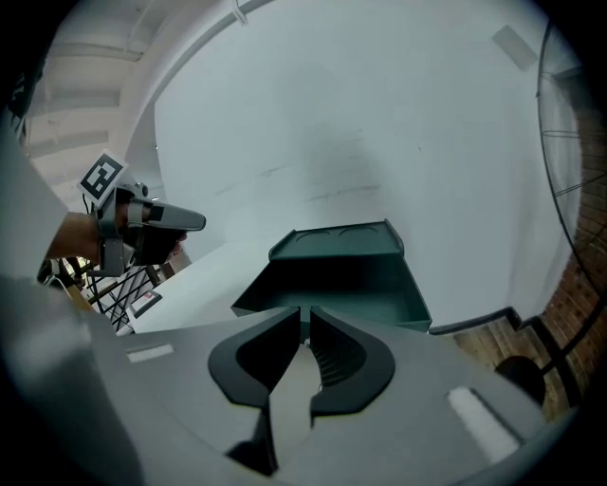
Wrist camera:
How far back from the lens is the point at (338, 158) in cm? Just the number.
45.8
Looking at this photo, what's the depth of the point at (198, 261) in cm? Just the number.
58.0
Find the depth of the point at (212, 255). In cm, please. Just the number.
61.3
